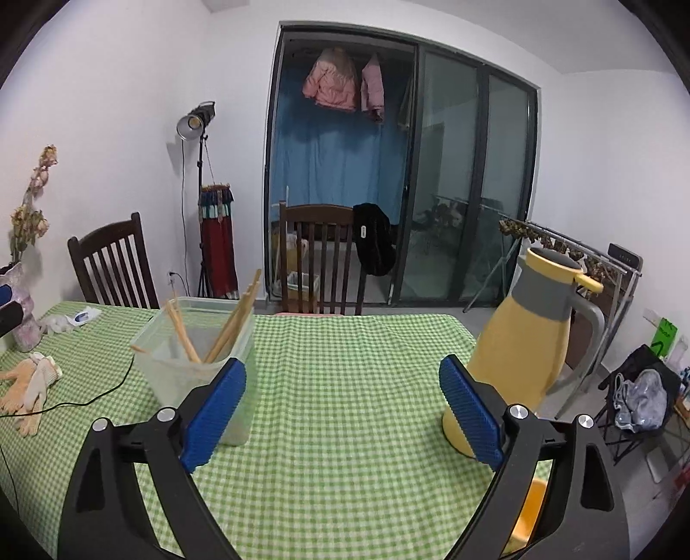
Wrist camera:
**Now find how far the chopsticks located at (233,323) is from the point at (249,180). Report lengths in inches.**
It comes to 61.6 inches.

**Estimate the distance between the camera and the point at (249,180). Report lengths in inches.**
It's roughly 64.2 inches from the lens.

**More than 20 inches between the camera and the yellow thermos jug located at (526,340)?**
No.

**Which has the larger depth value, the container located at (194,371) or the chopsticks located at (233,323)?**
Probably the chopsticks.

**Are the camera and the point at (227,262) more than 40 inches apart?**
Yes.

**the point at (337,362) further from lens than the point at (318,507)**
Yes.

**Is the distance from the camera to the point at (420,194) greater than the distance to the point at (467,477)?**
Yes.

